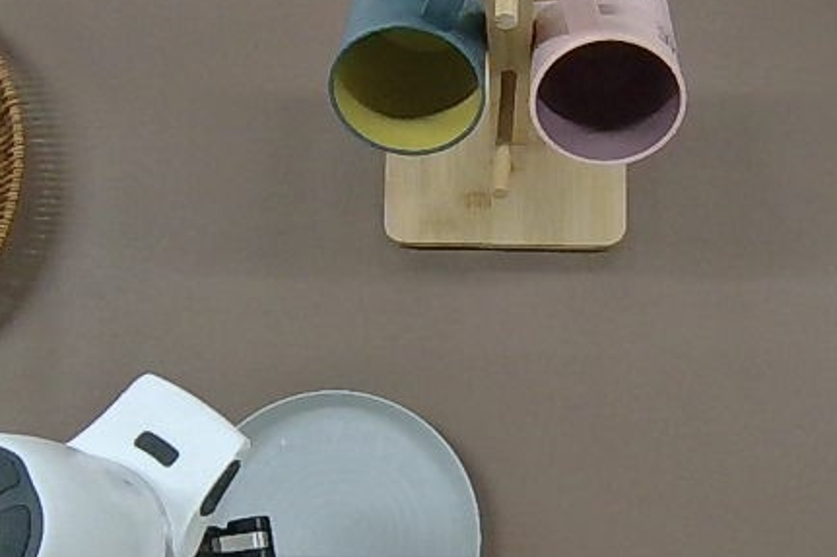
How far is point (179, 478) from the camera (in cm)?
64.3
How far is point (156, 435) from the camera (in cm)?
64.9
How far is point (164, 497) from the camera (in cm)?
63.8
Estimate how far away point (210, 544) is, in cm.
72.7
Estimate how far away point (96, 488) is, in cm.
54.8
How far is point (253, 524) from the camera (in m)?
0.76
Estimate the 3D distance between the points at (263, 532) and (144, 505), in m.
0.15
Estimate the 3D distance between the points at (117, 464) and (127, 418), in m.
0.04
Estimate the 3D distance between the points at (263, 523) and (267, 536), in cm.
0.8
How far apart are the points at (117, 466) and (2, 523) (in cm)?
12.7
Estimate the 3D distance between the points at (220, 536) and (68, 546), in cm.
23.0
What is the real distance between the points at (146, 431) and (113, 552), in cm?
10.7
